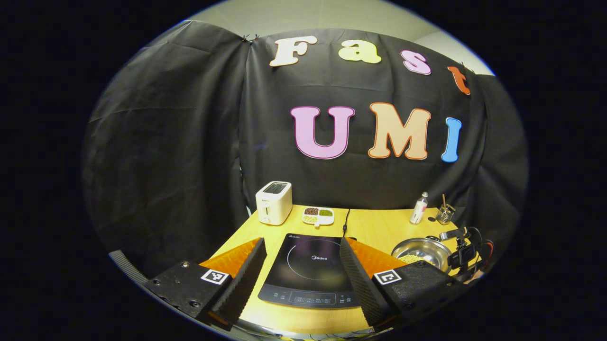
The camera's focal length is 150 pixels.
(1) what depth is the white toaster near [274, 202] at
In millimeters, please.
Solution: Roughly 629 mm from the viewpoint.
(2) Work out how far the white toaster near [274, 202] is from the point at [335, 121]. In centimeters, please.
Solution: Best guess: 53.3 cm.
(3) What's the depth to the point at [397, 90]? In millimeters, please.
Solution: It's 586 mm away.
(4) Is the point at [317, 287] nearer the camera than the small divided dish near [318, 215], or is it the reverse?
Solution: The point at [317, 287] is closer.
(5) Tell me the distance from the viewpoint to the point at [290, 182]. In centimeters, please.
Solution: It's about 86.4 cm away.
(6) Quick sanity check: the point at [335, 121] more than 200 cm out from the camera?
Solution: no
